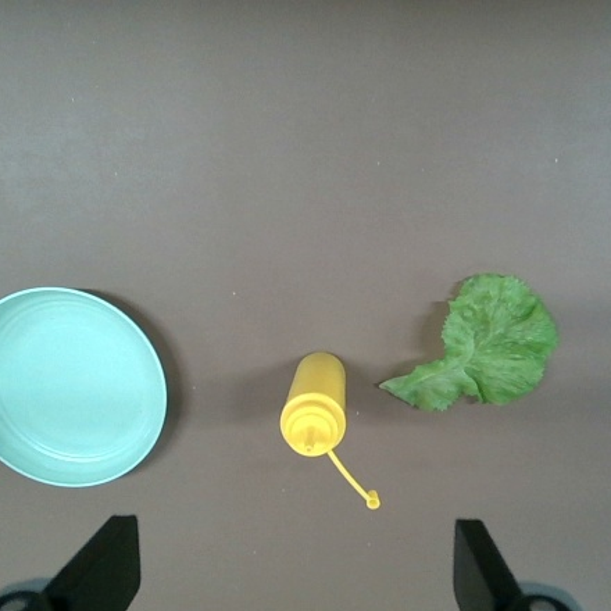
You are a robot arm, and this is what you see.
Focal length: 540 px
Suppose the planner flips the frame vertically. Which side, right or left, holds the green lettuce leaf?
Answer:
right
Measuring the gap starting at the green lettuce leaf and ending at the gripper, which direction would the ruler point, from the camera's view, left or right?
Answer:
left
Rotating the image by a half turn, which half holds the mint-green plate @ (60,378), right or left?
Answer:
right
